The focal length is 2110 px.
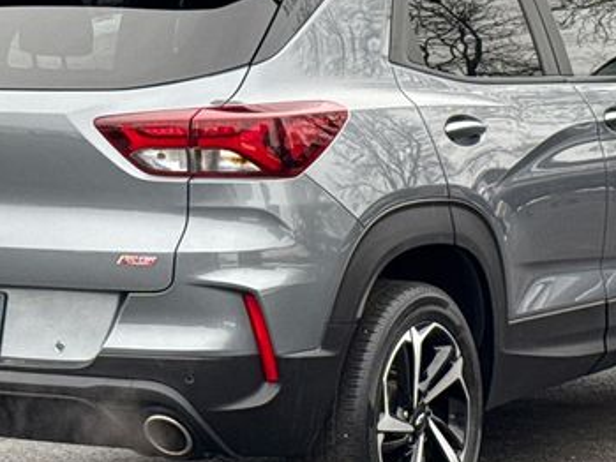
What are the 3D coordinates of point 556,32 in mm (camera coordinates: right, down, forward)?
(781, -623, 6633)

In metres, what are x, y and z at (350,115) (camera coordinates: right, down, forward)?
(0.11, -0.30, 5.49)

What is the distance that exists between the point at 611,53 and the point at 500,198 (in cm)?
112

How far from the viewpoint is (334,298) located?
17.5ft

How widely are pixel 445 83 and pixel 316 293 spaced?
3.18ft

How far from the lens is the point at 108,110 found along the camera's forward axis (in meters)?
5.28

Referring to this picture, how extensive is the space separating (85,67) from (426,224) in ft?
3.30

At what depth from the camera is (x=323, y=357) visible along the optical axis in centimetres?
533

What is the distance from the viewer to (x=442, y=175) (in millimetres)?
5778

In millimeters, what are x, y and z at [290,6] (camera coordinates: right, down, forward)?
(-46, -591, 5539)

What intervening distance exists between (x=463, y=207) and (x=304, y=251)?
29.1 inches

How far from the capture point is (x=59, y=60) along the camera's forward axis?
5.47 meters

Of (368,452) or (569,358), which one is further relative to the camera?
(569,358)

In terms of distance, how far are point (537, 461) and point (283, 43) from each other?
6.90ft

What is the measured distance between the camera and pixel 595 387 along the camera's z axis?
27.4ft

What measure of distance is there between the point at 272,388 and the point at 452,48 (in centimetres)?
137

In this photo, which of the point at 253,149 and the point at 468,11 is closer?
the point at 253,149

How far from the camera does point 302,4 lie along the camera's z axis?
557 cm

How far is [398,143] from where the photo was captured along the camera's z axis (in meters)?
5.63

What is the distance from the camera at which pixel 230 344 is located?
5.17 m
